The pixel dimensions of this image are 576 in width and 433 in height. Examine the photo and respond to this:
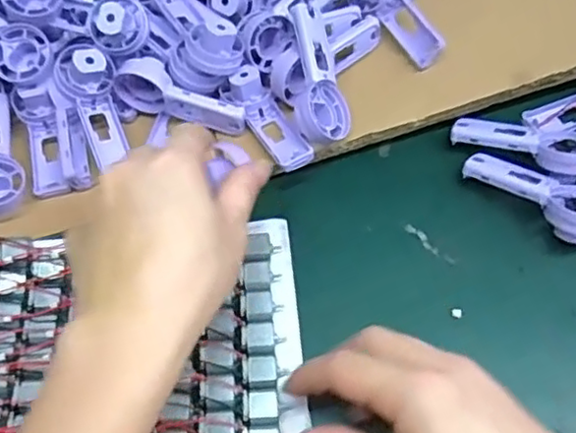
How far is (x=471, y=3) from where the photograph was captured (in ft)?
1.55

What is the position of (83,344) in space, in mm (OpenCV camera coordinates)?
(-84, 52, 259)

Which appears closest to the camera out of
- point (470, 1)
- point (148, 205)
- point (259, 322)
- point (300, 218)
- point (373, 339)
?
point (148, 205)

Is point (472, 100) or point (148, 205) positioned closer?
point (148, 205)

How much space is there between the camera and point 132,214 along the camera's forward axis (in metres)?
0.28

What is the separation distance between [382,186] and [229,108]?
0.12 m

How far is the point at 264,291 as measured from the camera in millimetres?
389

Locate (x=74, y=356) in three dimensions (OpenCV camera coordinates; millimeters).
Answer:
(-87, 57, 257)

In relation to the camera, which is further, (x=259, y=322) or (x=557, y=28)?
(x=557, y=28)

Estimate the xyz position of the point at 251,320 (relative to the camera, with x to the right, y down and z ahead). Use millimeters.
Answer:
(-22, 62, 378)

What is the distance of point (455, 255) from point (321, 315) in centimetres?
9.4

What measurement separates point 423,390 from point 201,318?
0.10 metres

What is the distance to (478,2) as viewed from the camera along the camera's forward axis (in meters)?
0.47

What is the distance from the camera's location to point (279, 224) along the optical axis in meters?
0.42

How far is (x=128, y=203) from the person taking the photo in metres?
0.28

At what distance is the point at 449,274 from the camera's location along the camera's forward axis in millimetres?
402

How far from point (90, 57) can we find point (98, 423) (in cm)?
26.4

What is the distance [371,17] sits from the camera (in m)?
0.46

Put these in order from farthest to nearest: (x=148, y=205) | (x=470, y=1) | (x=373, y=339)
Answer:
(x=470, y=1) → (x=373, y=339) → (x=148, y=205)

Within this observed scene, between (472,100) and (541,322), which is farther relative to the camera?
(472,100)

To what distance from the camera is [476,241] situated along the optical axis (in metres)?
0.41

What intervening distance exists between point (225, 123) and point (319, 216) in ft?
0.30

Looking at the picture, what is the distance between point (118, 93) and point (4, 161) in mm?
89
